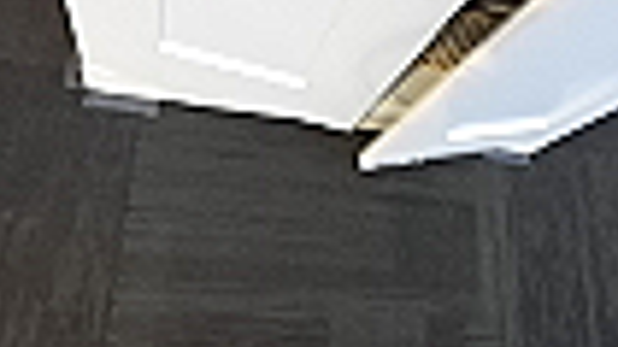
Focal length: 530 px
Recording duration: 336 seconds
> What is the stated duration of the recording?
336 seconds
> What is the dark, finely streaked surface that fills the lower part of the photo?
It is a carpeted floor.
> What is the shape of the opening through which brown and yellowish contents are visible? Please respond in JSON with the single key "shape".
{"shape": "narrow wedge"}
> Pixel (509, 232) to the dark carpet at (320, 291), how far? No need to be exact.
roughly 0.38 m
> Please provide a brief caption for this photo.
Two white panels standing slightly apart
